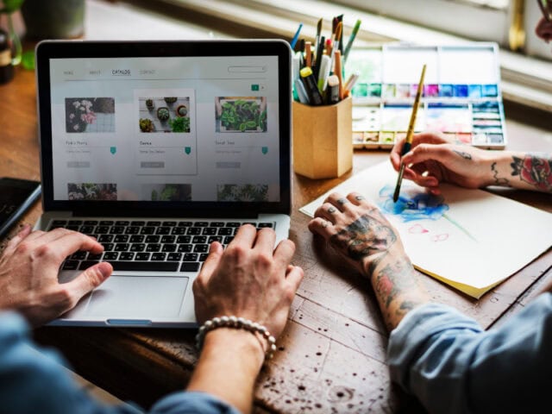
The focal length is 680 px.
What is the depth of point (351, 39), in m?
1.234
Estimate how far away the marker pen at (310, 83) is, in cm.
111.6
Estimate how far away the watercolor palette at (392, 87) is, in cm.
130.5
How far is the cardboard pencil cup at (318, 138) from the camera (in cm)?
115.5
